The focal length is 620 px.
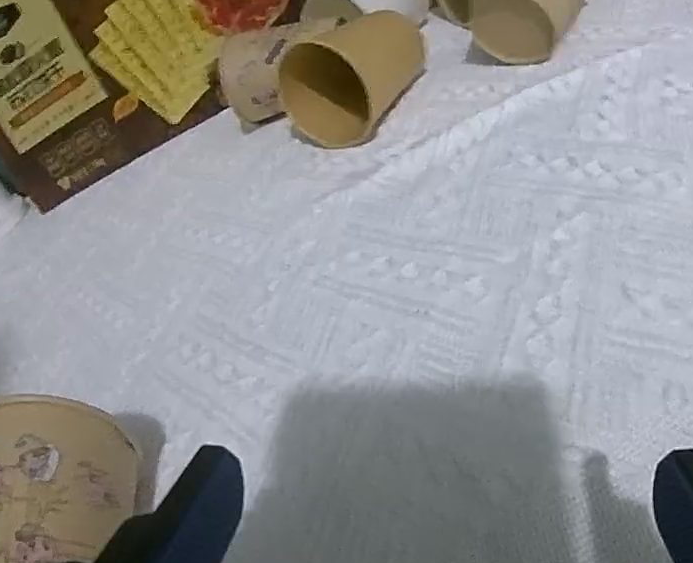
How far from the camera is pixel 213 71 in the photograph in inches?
19.42

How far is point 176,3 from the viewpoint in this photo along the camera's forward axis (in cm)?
45.3

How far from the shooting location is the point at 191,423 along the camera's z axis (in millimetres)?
249

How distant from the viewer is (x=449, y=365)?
0.21m

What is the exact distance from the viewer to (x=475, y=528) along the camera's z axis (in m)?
0.16

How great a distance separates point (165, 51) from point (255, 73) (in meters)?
0.13

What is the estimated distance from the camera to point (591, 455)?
6.37 inches

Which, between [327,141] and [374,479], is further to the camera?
[327,141]

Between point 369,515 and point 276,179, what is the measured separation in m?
0.24

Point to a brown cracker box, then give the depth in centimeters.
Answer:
(116, 14), 44.9 centimeters

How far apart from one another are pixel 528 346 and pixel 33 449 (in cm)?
17.5

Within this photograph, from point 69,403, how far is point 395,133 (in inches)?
9.11

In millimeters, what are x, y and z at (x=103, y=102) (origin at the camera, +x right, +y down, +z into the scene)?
(-218, -154, 495)

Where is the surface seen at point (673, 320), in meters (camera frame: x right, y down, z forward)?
(0.105, 0.013, 0.179)

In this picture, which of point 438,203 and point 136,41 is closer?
point 438,203

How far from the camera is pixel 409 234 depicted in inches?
10.79

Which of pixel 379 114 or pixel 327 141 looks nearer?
pixel 379 114

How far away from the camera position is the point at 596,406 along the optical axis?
17.2 centimetres
